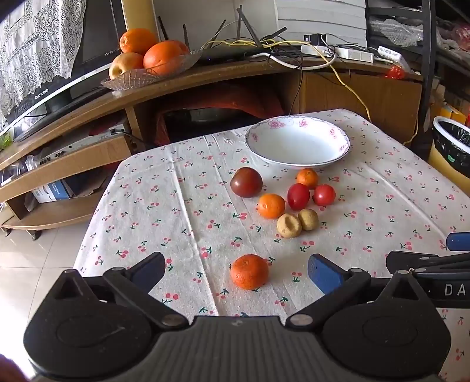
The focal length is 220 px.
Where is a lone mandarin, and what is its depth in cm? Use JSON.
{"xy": [249, 272], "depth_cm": 18.8}
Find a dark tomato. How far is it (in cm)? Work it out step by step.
Pixel: (246, 182)
Edges: (233, 175), (260, 190)
Size in pixels = sqrt((260 - 233)**2 + (190 - 175)**2) = 31 px
True size ~ 4.1 cm
Distance from the camera = focal length * true size / size in pixels = 220 * 4.1 / 31 = 29.1 cm
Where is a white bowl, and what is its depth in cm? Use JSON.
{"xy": [296, 142], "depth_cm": 38.3}
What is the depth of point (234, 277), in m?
0.193
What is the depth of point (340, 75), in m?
0.419
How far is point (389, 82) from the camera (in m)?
0.423
